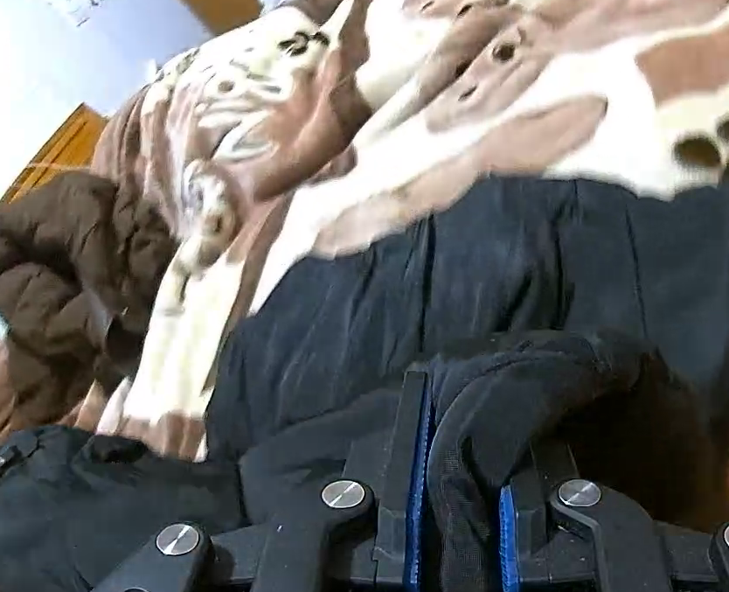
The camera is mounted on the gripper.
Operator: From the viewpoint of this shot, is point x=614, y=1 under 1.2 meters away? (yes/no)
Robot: Yes.
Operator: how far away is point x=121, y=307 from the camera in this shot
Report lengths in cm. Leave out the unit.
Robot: 84.8
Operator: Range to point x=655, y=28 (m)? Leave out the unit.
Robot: 0.477
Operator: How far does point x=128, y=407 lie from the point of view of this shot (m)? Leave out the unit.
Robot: 0.809
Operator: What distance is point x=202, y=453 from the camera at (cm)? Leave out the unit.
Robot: 59.5
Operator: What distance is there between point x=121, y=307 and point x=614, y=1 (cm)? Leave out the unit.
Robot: 88.1
